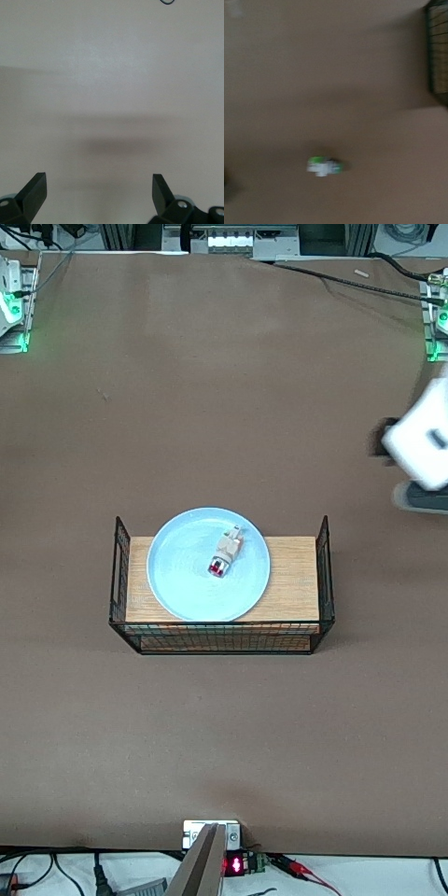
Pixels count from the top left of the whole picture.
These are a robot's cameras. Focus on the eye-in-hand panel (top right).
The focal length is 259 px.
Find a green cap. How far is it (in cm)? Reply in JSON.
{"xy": [323, 166], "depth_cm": 53.9}
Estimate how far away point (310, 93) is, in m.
0.523
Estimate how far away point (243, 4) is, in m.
0.471
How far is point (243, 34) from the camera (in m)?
0.488
